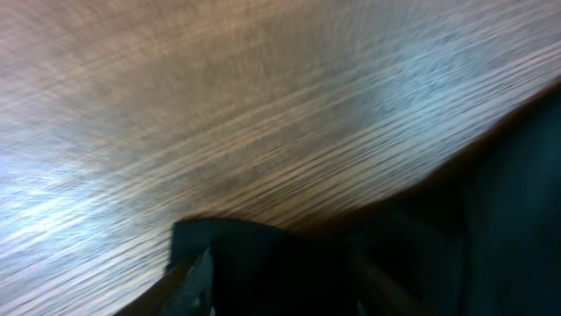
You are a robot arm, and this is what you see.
How much distance separates the camera from the surface at <145, 93> in millimeters?

102 millimetres.

The surface at <251, 49> is how far from the camera in millimeters?

109 millimetres.

What depth would a depth sensor at the camera report for the surface at <372, 142> in millimeters?

123 millimetres.

Find the depth of the surface at <209, 70>. Measure in millimeters.

106 millimetres.

Are the camera and the surface at <116, 158> more than 80 millimetres apart? Return a boolean.

True

distance camera the surface at <310, 18>
Measure in millimeters.

113 millimetres.

what is distance of the surface at <177, 134> to the camera
Measure in millimeters.

105 millimetres.

